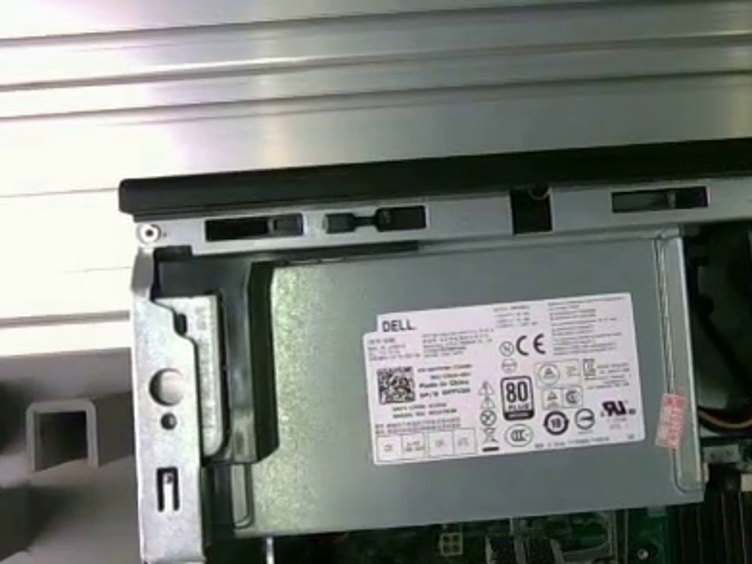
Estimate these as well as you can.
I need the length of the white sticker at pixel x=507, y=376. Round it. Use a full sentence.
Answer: The real-world length of the white sticker at pixel x=507, y=376 comes to approximately 3 inches.
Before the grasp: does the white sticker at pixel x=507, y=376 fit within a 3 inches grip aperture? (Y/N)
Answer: Y.
